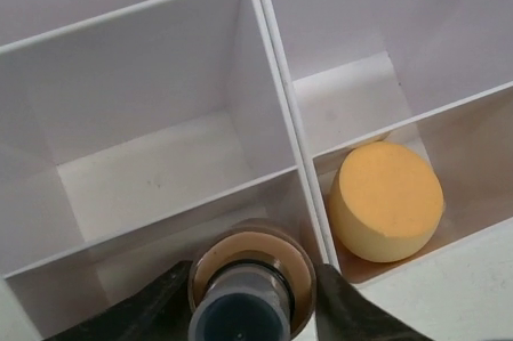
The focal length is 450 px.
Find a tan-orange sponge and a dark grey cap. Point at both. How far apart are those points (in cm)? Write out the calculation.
Tan-orange sponge: at (384, 201), depth ≈ 15.3 cm
Dark grey cap: at (241, 326), depth ≈ 10.6 cm
Offset in the image plane ≈ 5.6 cm
Depth offset = 15.3 - 10.6 = 4.7 cm
Distance = √(offset in the image plane² + depth offset²) = √(5.6² + 4.7²) = 7.3 cm
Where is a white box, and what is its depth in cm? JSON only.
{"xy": [279, 94], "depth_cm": 13.0}
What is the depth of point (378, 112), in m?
0.236
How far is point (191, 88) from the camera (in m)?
0.179
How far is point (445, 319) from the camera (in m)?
0.239
